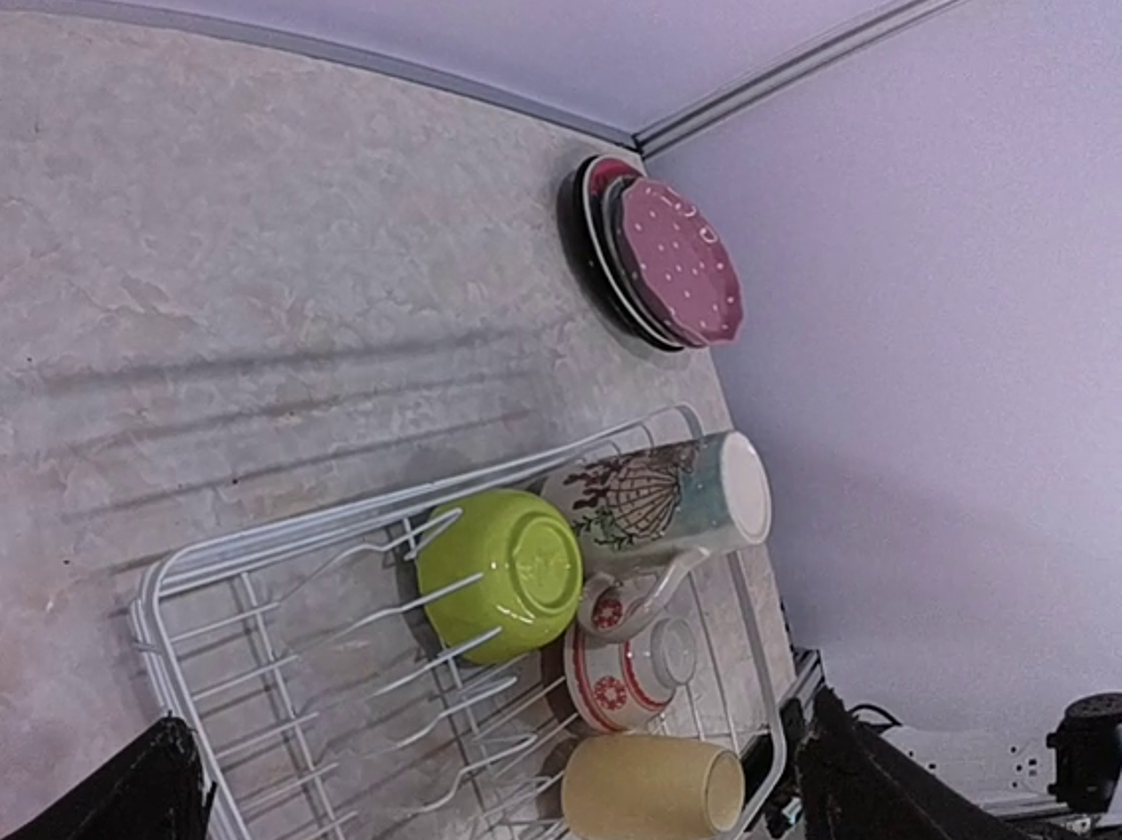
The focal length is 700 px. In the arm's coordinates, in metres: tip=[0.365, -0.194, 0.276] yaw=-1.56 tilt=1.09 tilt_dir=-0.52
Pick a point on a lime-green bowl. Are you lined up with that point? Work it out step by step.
Lime-green bowl: pixel (512, 537)
Spot straight below the gripper: (94, 695)
Offset right in the picture ≈ 0.202 m
Offset up in the picture ≈ 0.101 m
Picture right, in the arm's axes = (cos(yaw), sin(yaw)) = (cos(-1.56), sin(-1.56)) = (0.011, -1.000)
Picture up, in the arm's axes = (-sin(yaw), cos(yaw)) = (1.000, 0.011)
Move = offset right × picture right + offset up × picture up = 0.202 × (0.011, -1.000) + 0.101 × (1.000, 0.011) = (0.103, -0.201) m
New position = tip + move = (0.365, -0.194) + (0.103, -0.201) = (0.468, -0.395) m
Length of the move = √(0.103² + (-0.201)²) = 0.226 m
Lined up (within 0.02 m)? 0.226 ≥ 0.02, so no
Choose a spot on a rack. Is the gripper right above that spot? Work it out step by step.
Rack: pixel (371, 757)
Spot straight below the gripper: (94, 695)
Offset right in the picture ≈ 0.160 m
Offset up in the picture ≈ -0.025 m
Picture right, in the arm's axes = (cos(yaw), sin(yaw)) = (cos(-1.56), sin(-1.56)) = (0.011, -1.000)
Picture up, in the arm's axes = (-sin(yaw), cos(yaw)) = (1.000, 0.011)
Move = offset right × picture right + offset up × picture up = 0.160 × (0.011, -1.000) + (-0.025) × (1.000, 0.011) = (-0.023, -0.160) m
New position = tip + move = (0.365, -0.194) + (-0.023, -0.160) = (0.342, -0.354) m
Length of the move = √((-0.023)² + (-0.160)²) = 0.162 m
Lined up (within 0.02 m)? 0.162 ≥ 0.02, so no
